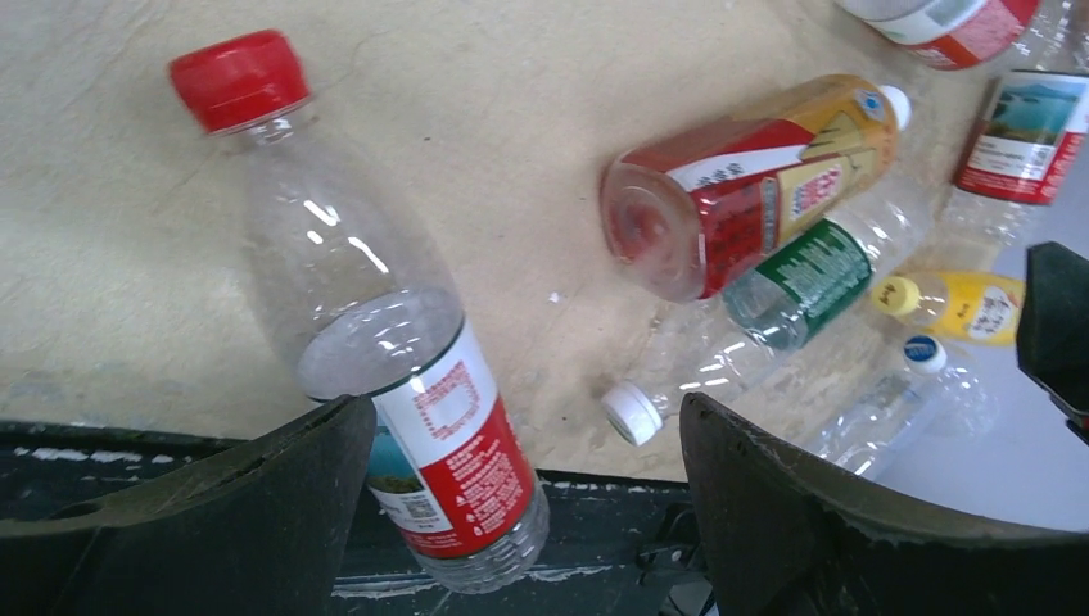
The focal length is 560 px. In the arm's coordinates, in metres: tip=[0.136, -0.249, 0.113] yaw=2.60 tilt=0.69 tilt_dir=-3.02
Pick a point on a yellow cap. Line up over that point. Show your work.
Yellow cap: pixel (894, 295)
Going straight down, the gripper lands at: (449, 332)
Error right in the image ~ 0.378 m
Error up in the image ~ -0.082 m (as if seen from straight overhead; perspective puts the point's pixel above the landing spot)
Image right, in the arm's axes = (cos(yaw), sin(yaw)) = (cos(2.60), sin(2.60)) = (-0.857, 0.516)
Image up, in the arm's axes = (-sin(yaw), cos(yaw)) = (-0.516, -0.857)
Move = error right * image right + error up * image up = 0.378 * (-0.857, 0.516) + (-0.082) * (-0.516, -0.857) = (-0.282, 0.265) m
New position = tip + move = (0.136, -0.249) + (-0.282, 0.265) = (-0.146, 0.016) m
Length of the move = sqrt((-0.282)**2 + 0.265**2) = 0.387 m
Lined up before the move (within 0.02 m)? 0.387 >= 0.02, so no
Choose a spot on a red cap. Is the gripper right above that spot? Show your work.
Red cap: pixel (239, 82)
Going straight down, the gripper lands at: (449, 332)
Error right in the image ~ -0.046 m
Error up in the image ~ 0.077 m
Image right, in the arm's axes = (cos(yaw), sin(yaw)) = (cos(2.60), sin(2.60)) = (-0.857, 0.516)
Image up, in the arm's axes = (-sin(yaw), cos(yaw)) = (-0.516, -0.857)
Move = error right * image right + error up * image up = -0.046 * (-0.857, 0.516) + 0.077 * (-0.516, -0.857) = (0.000, -0.090) m
New position = tip + move = (0.136, -0.249) + (0.000, -0.090) = (0.136, -0.339) m
Length of the move = sqrt(0.000**2 + (-0.090)**2) = 0.090 m
Lined up (within 0.02 m)? 0.090 >= 0.02, so no
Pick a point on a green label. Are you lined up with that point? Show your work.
Green label: pixel (818, 268)
Going straight down, the gripper lands at: (449, 332)
Error right in the image ~ 0.213 m
Error up in the image ~ -0.019 m (as if seen from straight overhead; perspective puts the point's pixel above the landing spot)
Image right, in the arm's axes = (cos(yaw), sin(yaw)) = (cos(2.60), sin(2.60)) = (-0.857, 0.516)
Image up, in the arm's axes = (-sin(yaw), cos(yaw)) = (-0.516, -0.857)
Move = error right * image right + error up * image up = 0.213 * (-0.857, 0.516) + (-0.019) * (-0.516, -0.857) = (-0.173, 0.126) m
New position = tip + move = (0.136, -0.249) + (-0.173, 0.126) = (-0.037, -0.123) m
Length of the move = sqrt((-0.173)**2 + 0.126**2) = 0.214 m
Lined up (within 0.02 m)? 0.214 >= 0.02, so no
